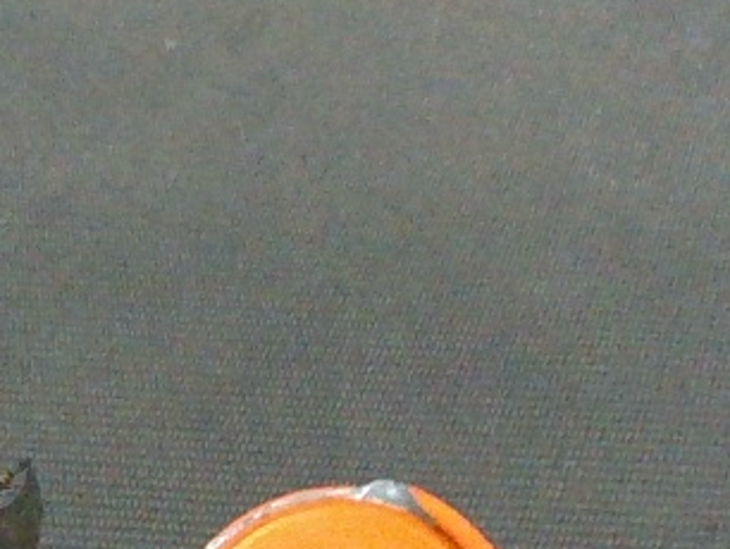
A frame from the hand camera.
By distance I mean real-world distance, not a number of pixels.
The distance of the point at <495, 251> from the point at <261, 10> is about 132 millimetres.
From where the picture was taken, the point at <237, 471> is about 215 millimetres away.
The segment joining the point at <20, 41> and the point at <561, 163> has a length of 184 millimetres.
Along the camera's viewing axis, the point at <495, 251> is 257 millimetres out.
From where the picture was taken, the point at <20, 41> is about 320 millimetres away.
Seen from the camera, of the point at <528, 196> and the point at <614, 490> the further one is the point at <528, 196>.
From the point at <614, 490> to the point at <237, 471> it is 83 millimetres.
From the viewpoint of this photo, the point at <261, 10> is 331 millimetres away.
